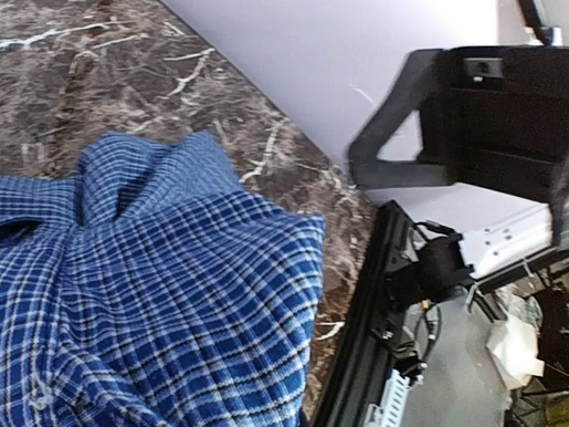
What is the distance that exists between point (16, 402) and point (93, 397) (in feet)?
0.118

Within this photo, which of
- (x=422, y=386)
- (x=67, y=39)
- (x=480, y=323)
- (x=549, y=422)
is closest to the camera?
(x=67, y=39)

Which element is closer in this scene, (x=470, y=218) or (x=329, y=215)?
(x=329, y=215)

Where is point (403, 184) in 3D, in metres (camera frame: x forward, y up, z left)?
(0.151, 0.012, -0.049)

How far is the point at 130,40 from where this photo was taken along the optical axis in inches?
19.01

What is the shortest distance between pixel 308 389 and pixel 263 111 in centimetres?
42.3

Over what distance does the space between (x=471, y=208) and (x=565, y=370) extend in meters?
3.740

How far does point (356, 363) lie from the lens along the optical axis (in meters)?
0.475

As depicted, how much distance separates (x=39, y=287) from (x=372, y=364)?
0.466 metres

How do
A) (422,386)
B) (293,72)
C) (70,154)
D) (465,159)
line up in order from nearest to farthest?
(465,159) < (70,154) < (422,386) < (293,72)

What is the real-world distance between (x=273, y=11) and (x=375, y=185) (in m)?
0.561

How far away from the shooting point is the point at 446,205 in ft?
2.264

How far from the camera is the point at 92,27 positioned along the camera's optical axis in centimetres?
44.7

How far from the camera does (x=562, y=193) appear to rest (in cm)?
7.6

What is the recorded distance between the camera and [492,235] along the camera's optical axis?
456mm

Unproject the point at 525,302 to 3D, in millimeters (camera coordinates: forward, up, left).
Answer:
(3386, -915, -2560)

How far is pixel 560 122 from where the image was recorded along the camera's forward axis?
4.94 inches

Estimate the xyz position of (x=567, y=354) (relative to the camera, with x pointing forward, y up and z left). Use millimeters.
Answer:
(2966, -1410, -2937)

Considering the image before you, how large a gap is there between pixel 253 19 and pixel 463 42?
35.5 cm

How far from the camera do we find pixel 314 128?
0.689m

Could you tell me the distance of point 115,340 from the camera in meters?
0.115

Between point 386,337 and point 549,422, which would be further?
point 549,422

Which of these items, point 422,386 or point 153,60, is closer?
point 153,60
